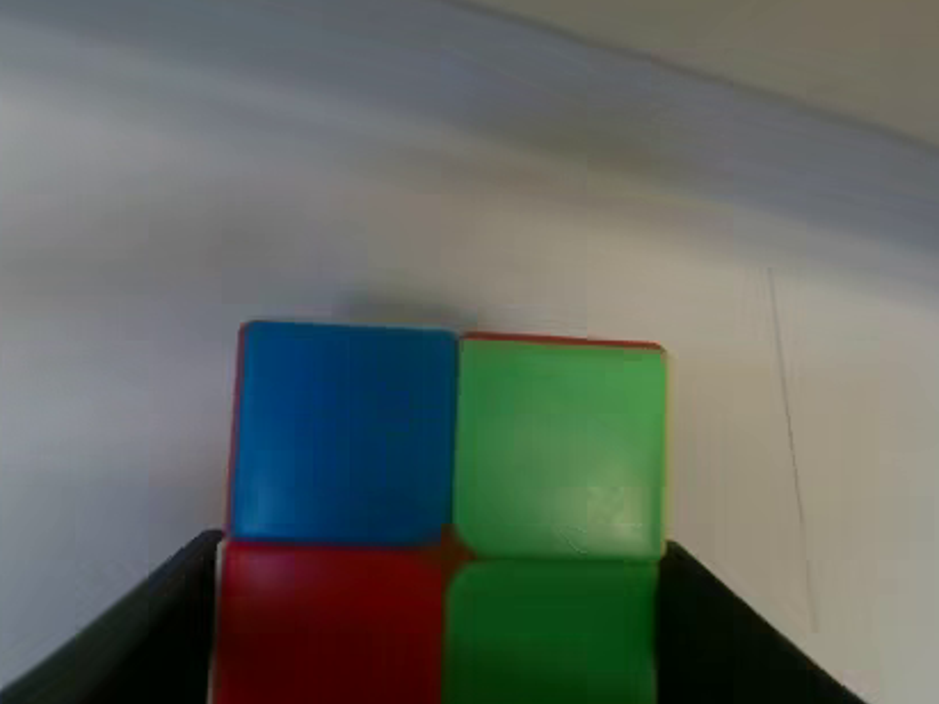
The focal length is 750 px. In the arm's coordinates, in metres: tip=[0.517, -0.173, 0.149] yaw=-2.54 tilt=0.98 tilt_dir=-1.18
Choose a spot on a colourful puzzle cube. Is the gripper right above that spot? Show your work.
Colourful puzzle cube: pixel (446, 451)
Spot straight below the gripper: (439, 549)
Offset right in the image ≈ -0.005 m
Offset up in the image ≈ 0.009 m
Image right, in the arm's axes = (cos(yaw), sin(yaw)) = (cos(-2.54), sin(-2.54)) = (-0.824, -0.566)
Image up, in the arm's axes = (-sin(yaw), cos(yaw)) = (0.566, -0.824)
Move = offset right × image right + offset up × image up = -0.005 × (-0.824, -0.566) + 0.009 × (0.566, -0.824) = (0.009, -0.005) m
Target = tip + move = (0.517, -0.173) + (0.009, -0.005) = (0.526, -0.178) m
Length of the move = √(0.009² + (-0.005)²) = 0.010 m
Lined up (within 0.02 m)? 0.010 < 0.02, so yes
